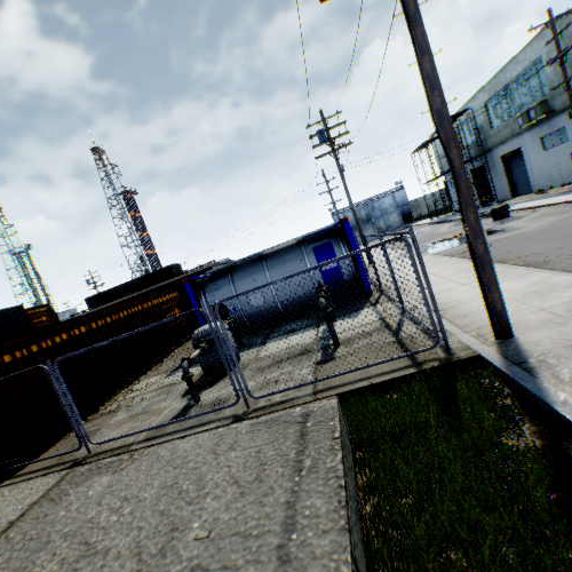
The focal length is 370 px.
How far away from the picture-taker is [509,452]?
3.71m

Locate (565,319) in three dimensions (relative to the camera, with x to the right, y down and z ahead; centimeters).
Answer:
(445, 57, 621)

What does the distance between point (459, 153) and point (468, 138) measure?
4015cm

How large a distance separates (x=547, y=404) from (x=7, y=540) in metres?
6.49

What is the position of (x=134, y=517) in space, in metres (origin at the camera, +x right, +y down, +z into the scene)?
(-1.62, 2.48, 3.62)

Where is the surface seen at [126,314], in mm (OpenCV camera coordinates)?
(-6439, 1158, 14178)

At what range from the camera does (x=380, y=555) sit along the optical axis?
9.69ft

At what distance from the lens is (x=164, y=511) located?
3560mm

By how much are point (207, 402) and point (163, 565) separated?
213 inches

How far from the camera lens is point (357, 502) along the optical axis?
351 cm

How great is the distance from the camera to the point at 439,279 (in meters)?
12.4

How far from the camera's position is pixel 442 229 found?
32.8m

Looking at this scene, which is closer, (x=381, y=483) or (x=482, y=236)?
(x=381, y=483)

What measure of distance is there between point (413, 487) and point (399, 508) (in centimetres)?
23

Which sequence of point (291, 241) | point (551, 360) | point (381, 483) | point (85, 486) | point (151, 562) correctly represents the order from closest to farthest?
1. point (151, 562)
2. point (381, 483)
3. point (85, 486)
4. point (551, 360)
5. point (291, 241)

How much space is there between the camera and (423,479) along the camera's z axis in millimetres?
3647

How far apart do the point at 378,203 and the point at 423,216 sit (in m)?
7.37

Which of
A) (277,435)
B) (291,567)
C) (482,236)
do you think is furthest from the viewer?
(482,236)

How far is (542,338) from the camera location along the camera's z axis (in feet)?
19.1

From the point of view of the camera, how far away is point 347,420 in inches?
213

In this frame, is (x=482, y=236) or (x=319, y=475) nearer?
(x=319, y=475)

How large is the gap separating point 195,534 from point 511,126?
3749 centimetres

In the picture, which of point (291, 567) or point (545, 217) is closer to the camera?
point (291, 567)
